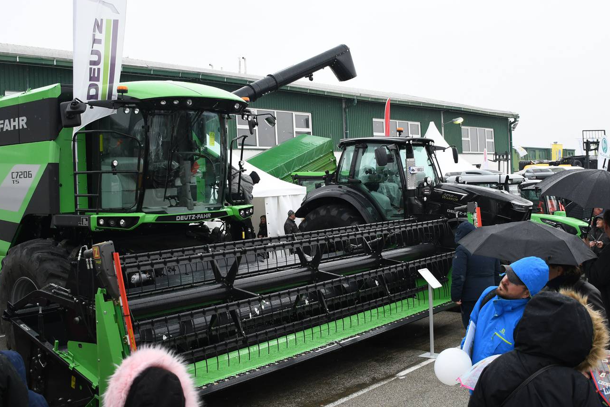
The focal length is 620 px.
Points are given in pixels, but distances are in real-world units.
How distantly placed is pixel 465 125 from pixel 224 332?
2556cm

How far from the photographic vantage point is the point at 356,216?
9.58m

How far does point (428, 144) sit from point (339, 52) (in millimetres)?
2688

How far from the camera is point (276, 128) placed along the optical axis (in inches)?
812

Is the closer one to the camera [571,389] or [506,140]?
[571,389]

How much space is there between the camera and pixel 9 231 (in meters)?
7.96

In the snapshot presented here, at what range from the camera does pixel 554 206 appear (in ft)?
51.2

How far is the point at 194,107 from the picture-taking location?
695 centimetres

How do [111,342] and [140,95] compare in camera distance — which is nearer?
[111,342]

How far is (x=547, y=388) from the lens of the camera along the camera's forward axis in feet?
7.30

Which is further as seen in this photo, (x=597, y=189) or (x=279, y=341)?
(x=279, y=341)

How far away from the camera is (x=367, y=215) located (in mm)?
9405

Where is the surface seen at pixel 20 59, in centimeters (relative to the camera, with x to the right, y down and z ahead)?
(-667, -336, 1492)

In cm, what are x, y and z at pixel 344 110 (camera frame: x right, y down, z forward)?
(147, -341, 2290)

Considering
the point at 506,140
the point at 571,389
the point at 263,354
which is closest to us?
the point at 571,389

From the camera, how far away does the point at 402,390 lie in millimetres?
6246

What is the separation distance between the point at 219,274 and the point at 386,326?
2.16m

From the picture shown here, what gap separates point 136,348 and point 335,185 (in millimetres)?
5530

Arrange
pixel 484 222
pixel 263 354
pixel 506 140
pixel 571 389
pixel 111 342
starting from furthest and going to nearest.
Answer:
pixel 506 140 > pixel 484 222 > pixel 263 354 > pixel 111 342 > pixel 571 389

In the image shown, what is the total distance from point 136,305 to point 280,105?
52.2ft

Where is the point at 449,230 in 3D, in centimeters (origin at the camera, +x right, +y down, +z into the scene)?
(211, 39, 901)

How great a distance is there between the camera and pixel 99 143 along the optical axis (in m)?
7.04

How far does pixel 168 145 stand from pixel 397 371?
3597 mm
